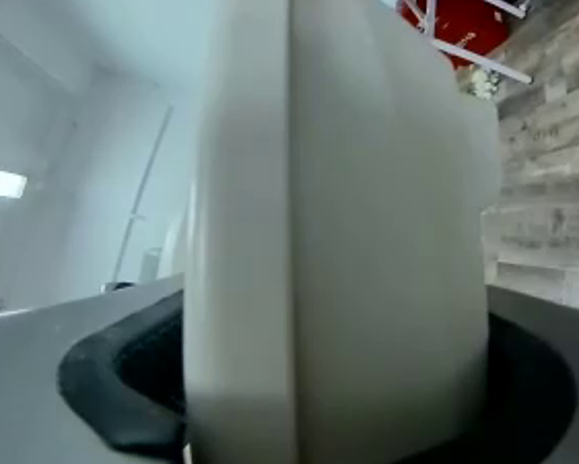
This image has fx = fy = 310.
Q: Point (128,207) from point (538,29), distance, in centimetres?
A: about 364.4 cm
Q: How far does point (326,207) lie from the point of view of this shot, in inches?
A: about 2.5 in
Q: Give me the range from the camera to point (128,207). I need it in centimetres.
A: about 319.1 cm
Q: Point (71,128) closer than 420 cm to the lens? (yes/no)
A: yes
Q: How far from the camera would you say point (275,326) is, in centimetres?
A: about 5.8 cm
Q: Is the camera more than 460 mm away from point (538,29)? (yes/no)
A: yes
